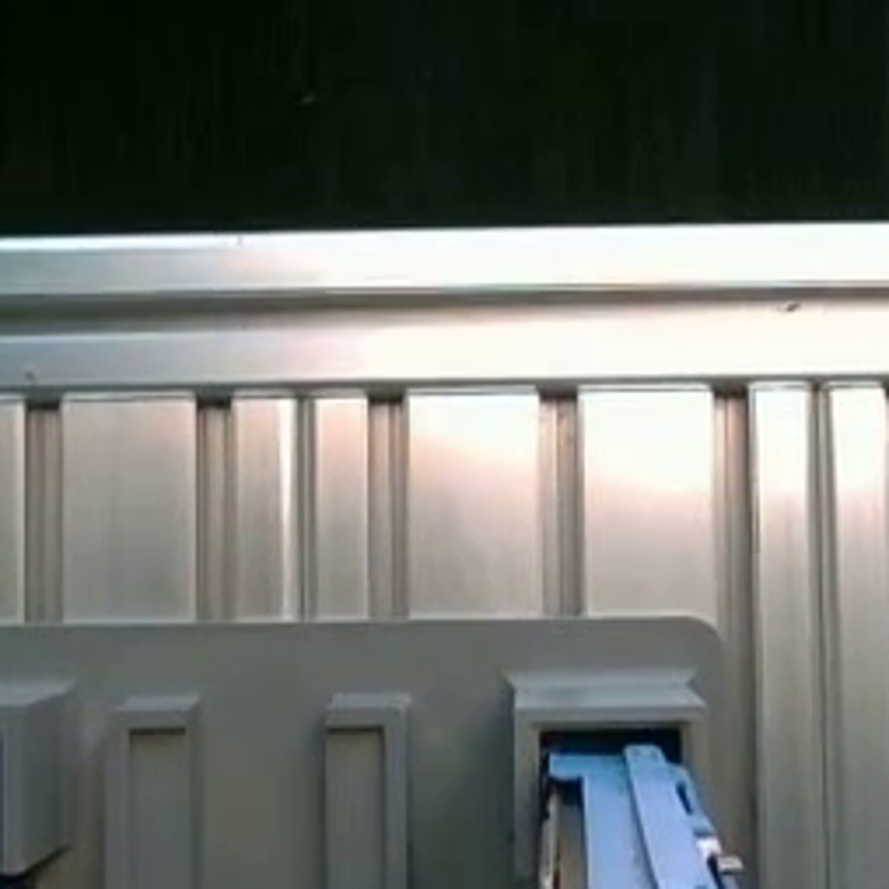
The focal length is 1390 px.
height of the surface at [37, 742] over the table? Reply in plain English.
The surface at [37, 742] is 19 millimeters above the table.
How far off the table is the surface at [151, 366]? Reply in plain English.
Relative to the table, the height of the surface at [151, 366] is 0 millimeters.
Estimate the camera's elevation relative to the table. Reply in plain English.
The lens's height over the table is 314 millimeters.
